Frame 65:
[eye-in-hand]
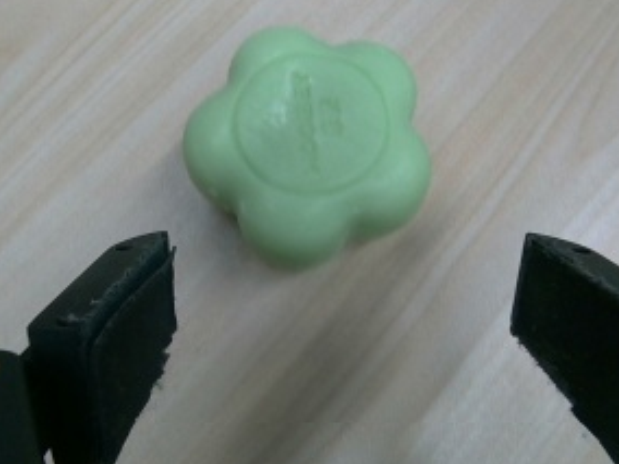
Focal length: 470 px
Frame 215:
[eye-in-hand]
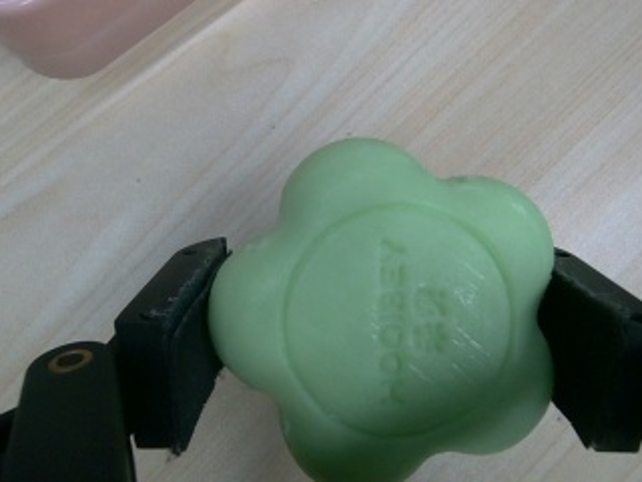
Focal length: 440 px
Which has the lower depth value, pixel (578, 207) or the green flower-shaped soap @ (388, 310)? The green flower-shaped soap @ (388, 310) is closer.
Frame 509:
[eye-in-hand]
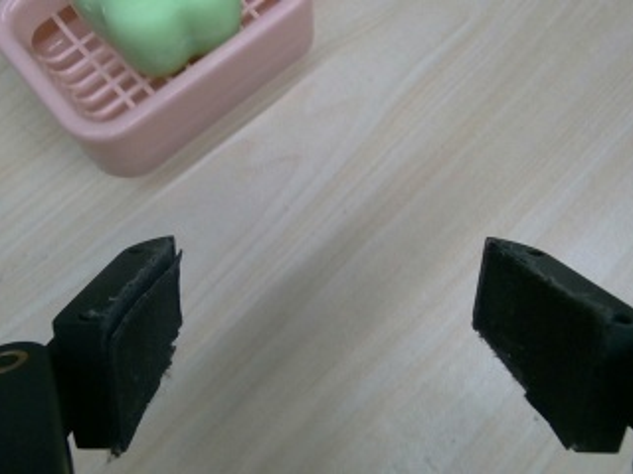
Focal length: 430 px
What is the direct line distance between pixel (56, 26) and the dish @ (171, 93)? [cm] Looks like 7.4 cm.
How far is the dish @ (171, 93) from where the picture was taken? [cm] 16.0 cm, roughly.
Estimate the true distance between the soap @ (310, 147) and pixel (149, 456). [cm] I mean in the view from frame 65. Around 9.6 cm, point to point.
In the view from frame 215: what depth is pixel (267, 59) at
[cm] Maybe 14.8 cm.
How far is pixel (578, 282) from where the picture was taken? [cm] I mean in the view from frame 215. The depth is 7.6 cm.
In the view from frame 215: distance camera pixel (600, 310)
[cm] 7.0 cm.
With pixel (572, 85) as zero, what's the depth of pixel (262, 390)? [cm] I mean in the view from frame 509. My estimate is -4.2 cm.
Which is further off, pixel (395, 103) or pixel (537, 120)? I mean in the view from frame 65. Pixel (537, 120) is farther.
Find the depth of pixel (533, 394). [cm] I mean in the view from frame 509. Roughly 8.2 cm from the viewpoint.
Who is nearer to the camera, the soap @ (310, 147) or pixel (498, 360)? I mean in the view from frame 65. The soap @ (310, 147) is closer to the camera.
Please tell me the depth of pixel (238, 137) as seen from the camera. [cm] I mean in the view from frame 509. Maybe 19.2 cm.
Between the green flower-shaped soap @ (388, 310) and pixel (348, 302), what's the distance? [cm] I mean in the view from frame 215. That's roughly 0.7 cm.
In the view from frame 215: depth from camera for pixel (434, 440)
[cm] Its depth is about 7.3 cm.
